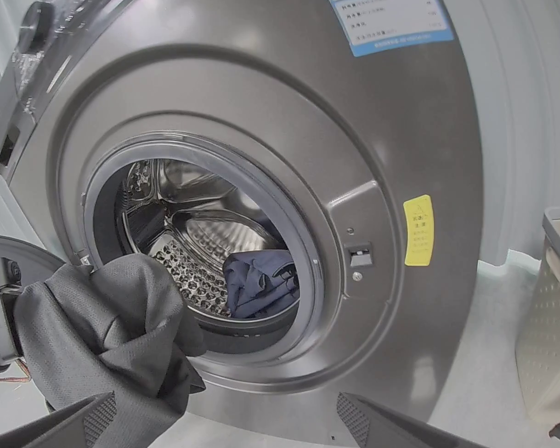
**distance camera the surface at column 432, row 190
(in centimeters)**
15.9 centimeters

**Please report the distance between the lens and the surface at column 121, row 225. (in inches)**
13.1 inches

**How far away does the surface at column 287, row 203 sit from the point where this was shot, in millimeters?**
191 millimeters

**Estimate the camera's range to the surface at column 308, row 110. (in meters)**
0.161 meters

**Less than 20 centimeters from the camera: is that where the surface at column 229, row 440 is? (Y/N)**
N

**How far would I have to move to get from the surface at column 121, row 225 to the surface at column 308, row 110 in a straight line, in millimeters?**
329 millimeters

